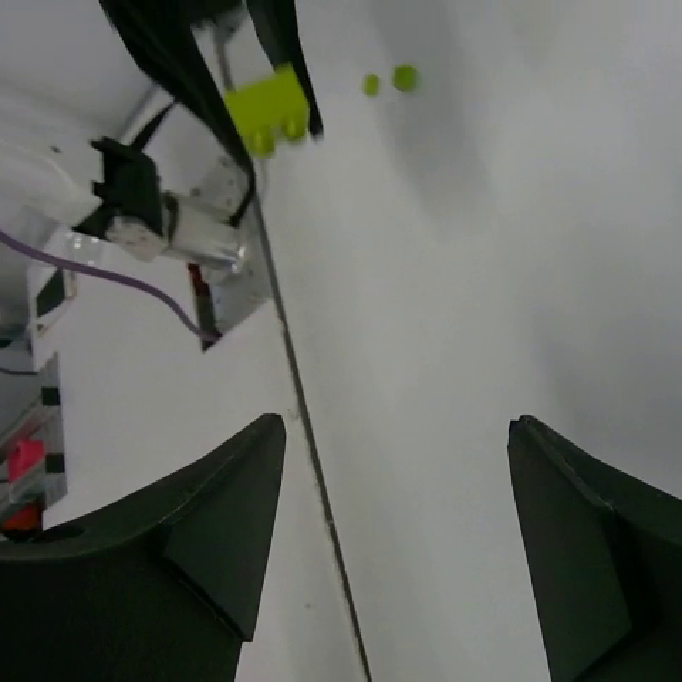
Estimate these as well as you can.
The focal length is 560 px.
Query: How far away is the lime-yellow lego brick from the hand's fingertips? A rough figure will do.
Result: 160 mm
